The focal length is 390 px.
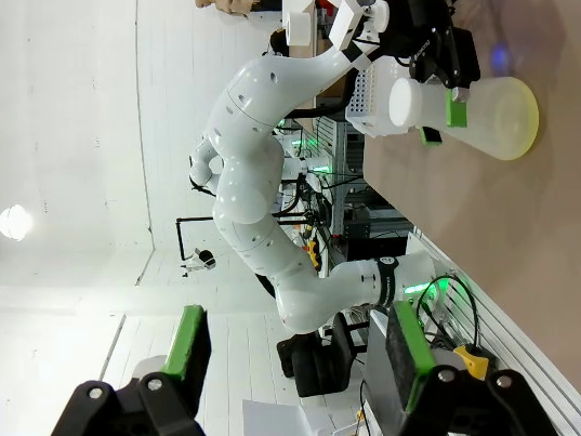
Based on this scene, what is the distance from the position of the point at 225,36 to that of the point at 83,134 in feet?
7.469

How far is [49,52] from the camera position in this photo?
4.143m

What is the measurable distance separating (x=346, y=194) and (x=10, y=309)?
4073 millimetres

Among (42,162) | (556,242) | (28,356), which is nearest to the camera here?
(556,242)

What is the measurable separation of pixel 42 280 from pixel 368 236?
4285 mm

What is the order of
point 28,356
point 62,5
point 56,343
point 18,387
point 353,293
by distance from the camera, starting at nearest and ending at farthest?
point 353,293 < point 18,387 < point 28,356 < point 56,343 < point 62,5

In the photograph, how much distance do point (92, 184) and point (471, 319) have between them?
17.188 feet

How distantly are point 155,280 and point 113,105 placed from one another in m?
2.316

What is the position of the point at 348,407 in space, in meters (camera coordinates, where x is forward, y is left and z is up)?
(2.644, -0.436, -1.402)

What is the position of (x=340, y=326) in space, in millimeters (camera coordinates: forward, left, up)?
(2694, -355, -769)

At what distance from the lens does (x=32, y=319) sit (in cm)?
355.0

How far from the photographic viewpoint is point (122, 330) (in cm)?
360.7

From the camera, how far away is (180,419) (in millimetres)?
83

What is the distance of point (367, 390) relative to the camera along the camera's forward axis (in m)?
1.256

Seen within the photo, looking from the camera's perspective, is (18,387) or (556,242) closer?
(556,242)

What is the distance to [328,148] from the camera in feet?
6.804

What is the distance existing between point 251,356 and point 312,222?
163.7cm

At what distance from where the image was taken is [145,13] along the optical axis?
418.6 centimetres

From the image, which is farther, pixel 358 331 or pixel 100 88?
pixel 100 88

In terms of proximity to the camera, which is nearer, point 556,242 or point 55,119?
point 556,242

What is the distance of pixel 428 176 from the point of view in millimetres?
676

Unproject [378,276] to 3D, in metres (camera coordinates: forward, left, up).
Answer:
(0.904, -0.208, -0.139)

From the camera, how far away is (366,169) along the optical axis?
1020 millimetres
